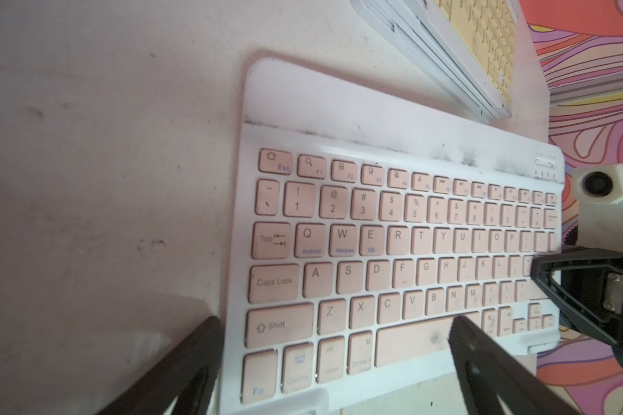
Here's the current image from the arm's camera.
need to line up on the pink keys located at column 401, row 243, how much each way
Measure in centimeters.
3.5 to the right; 0.5 up
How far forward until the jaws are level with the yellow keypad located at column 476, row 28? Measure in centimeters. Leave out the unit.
17.7
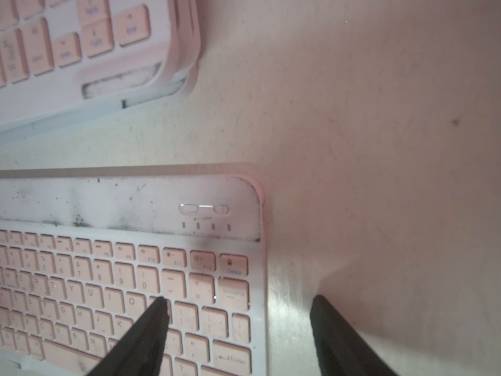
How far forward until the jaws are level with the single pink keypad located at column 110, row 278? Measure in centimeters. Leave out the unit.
3.3
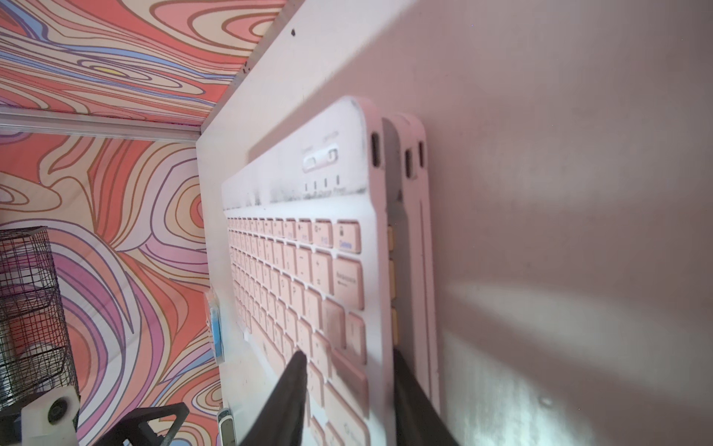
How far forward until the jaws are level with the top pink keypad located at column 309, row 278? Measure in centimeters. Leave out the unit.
2.9
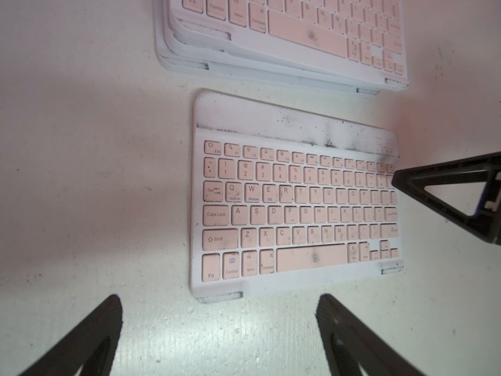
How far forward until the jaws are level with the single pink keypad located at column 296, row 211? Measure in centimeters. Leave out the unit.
10.3
